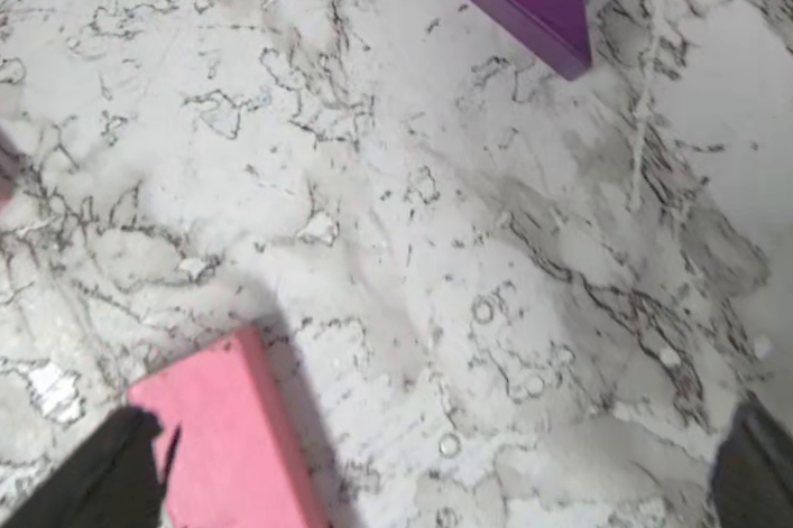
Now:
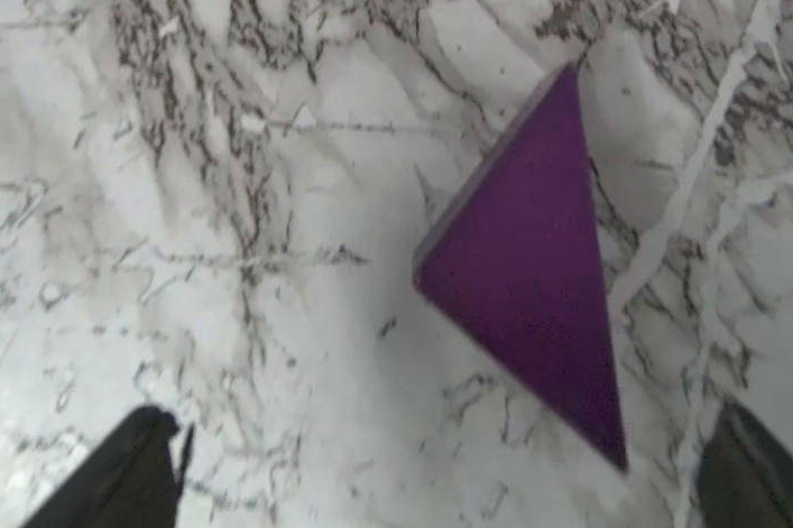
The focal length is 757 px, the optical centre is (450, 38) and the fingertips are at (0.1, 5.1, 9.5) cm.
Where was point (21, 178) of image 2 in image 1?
out of view
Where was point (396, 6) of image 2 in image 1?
out of view
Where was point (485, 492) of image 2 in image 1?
[501, 133]
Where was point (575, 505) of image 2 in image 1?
[564, 141]
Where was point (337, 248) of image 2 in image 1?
out of view
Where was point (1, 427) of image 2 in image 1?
[171, 89]
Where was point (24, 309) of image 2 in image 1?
[184, 13]
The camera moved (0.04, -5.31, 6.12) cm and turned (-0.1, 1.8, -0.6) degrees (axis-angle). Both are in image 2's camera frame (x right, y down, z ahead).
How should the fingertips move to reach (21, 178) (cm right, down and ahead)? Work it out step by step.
Same point in image 1: out of view, so can't triangulate
Depth ~ 14.2 cm
Right of the camera = (x - centre x) * depth / focal length = (21 - 450) * 14.2 / 757 = -8.0 cm
Down from the camera = (y - centre y) * depth / focal length = (178 - 38) * 14.2 / 757 = 2.6 cm
Offset = (right, down, depth) - fingertips = (-8.0, 2.6, 14.2) - (0.1, 5.1, 9.5) = (-8.1, -2.5, 4.7) cm
Between the fingers? no
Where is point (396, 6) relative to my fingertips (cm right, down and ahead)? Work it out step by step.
Same point in image 1: out of view, so can't triangulate
Depth ~ 14.9 cm
Right of the camera = (x - centre x) * depth / focal length = (396 - 450) * 14.9 / 757 = -1.1 cm
Down from the camera = (y - centre y) * depth / focal length = (6 - 38) * 14.9 / 757 = -0.6 cm
Offset = (right, down, depth) - fingertips = (-1.1, -0.6, 14.9) - (0.1, 5.1, 9.5) = (-1.2, -5.7, 5.4) cm
Between the fingers? no
